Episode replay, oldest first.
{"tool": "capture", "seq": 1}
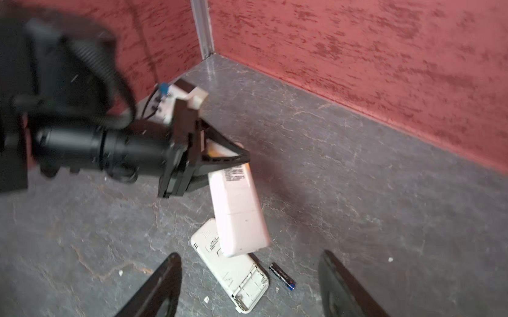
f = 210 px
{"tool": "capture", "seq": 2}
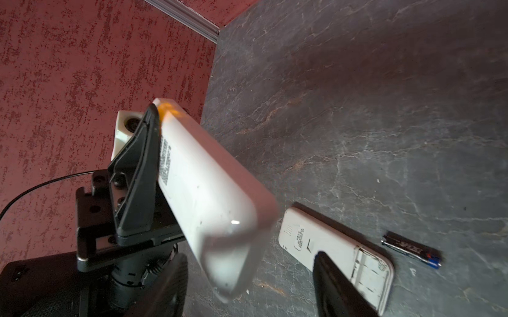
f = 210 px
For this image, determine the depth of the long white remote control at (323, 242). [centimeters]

About 24.6 centimetres from the camera.

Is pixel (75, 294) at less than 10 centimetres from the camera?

No

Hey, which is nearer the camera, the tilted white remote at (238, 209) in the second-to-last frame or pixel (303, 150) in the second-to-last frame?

It's the tilted white remote at (238, 209) in the second-to-last frame.

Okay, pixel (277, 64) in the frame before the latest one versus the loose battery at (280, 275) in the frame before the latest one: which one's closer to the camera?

The loose battery at (280, 275) in the frame before the latest one sits closer.

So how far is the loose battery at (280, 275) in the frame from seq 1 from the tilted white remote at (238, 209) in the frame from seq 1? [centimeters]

roughly 15.4 centimetres

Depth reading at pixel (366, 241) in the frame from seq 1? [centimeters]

I'd say 34.8 centimetres.

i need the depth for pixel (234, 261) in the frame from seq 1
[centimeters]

Approximately 31.5 centimetres.

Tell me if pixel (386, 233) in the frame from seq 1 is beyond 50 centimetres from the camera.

No

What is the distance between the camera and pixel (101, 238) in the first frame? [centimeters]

Roughly 35.0 centimetres.

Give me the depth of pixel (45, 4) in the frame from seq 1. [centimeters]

Maybe 37.4 centimetres.

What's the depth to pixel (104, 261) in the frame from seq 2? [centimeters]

Depth: 14.2 centimetres.

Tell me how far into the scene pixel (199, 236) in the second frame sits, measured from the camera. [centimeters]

Somewhere near 10.4 centimetres.

